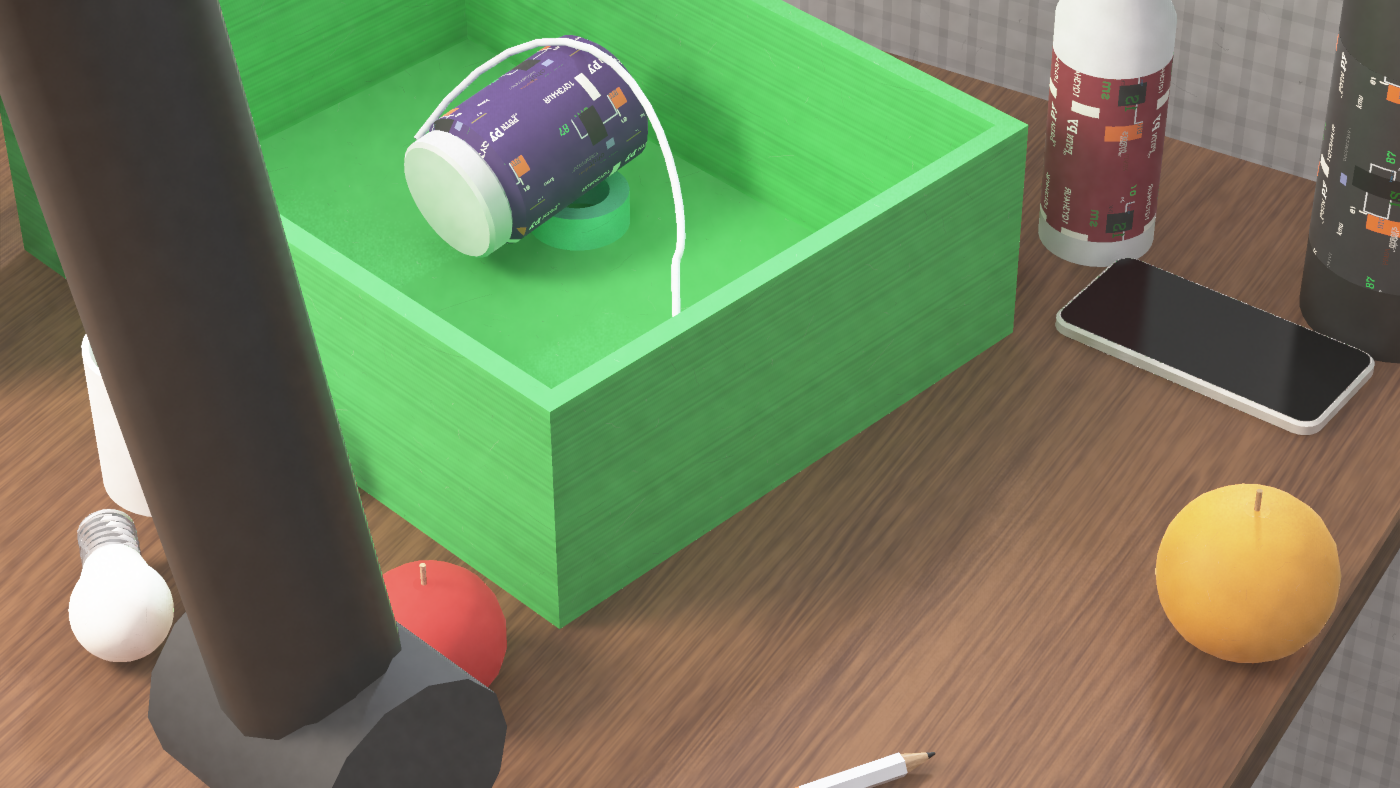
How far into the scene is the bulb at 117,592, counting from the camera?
1.25 meters.
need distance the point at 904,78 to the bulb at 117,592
0.44 meters.
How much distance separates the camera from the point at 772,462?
1.36 meters.
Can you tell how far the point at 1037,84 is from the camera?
1.99 meters.
